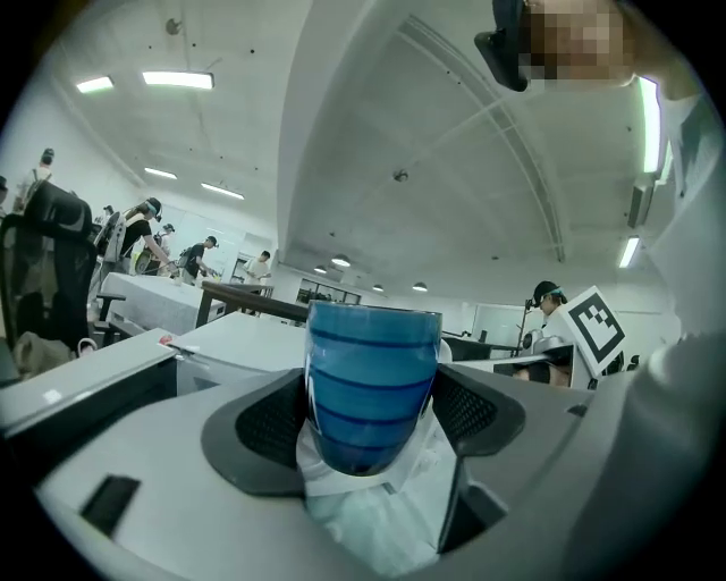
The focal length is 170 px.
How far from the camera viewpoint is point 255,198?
3.942 meters

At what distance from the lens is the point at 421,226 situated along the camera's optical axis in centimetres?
366.2

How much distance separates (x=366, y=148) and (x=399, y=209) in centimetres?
144.5

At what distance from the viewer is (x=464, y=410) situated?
0.072 m

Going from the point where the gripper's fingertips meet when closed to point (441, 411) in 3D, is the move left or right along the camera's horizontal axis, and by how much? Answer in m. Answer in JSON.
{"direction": "right", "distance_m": 0.041}

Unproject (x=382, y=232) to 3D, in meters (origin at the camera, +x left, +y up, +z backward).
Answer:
(-0.452, 1.406, -4.227)

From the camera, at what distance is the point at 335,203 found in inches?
141.30

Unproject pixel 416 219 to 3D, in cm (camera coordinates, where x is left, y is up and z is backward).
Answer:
(-112.3, 147.0, -349.3)

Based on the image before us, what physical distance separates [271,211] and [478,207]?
505.0 cm

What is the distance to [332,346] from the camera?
81mm

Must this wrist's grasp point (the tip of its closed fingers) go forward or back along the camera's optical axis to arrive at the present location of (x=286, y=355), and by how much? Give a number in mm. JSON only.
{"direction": "forward", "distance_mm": 106}

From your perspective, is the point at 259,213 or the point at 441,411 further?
the point at 259,213

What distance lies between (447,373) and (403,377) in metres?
0.032

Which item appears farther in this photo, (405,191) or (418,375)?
(405,191)

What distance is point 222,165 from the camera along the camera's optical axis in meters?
2.888

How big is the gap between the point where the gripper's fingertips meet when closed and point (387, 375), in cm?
3.4

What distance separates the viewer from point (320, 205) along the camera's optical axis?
3737 mm

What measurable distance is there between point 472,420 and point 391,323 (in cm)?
6.6

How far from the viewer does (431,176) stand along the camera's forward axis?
7.789 feet

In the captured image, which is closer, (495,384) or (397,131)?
(495,384)

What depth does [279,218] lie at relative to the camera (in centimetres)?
252.1

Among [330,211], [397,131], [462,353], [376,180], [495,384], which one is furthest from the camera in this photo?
[330,211]

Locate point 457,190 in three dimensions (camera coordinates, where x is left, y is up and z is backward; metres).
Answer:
(-1.563, 1.643, -2.462)

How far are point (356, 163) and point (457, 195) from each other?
1.810 m

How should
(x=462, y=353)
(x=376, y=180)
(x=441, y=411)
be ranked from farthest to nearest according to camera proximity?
(x=376, y=180)
(x=462, y=353)
(x=441, y=411)

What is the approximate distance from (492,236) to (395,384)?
4355mm

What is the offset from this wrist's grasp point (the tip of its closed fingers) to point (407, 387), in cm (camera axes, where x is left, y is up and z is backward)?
(-1.4, 0.1, 2.9)
